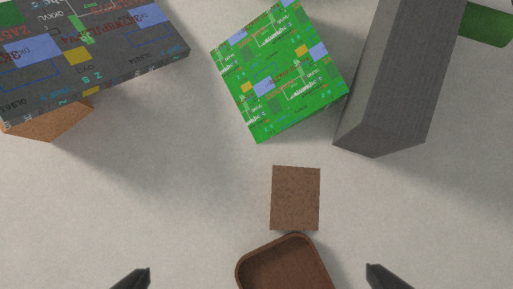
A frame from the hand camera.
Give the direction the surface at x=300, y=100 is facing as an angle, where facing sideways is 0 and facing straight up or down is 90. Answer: 68°
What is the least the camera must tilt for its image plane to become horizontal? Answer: 7°
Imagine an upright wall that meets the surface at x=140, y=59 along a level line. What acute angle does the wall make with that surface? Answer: 59°
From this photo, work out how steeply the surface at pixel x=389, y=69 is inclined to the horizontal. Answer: 0°
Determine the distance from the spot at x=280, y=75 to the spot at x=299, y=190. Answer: 12.8 centimeters
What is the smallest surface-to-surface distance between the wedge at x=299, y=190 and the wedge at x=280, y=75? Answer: 2.9 centimeters
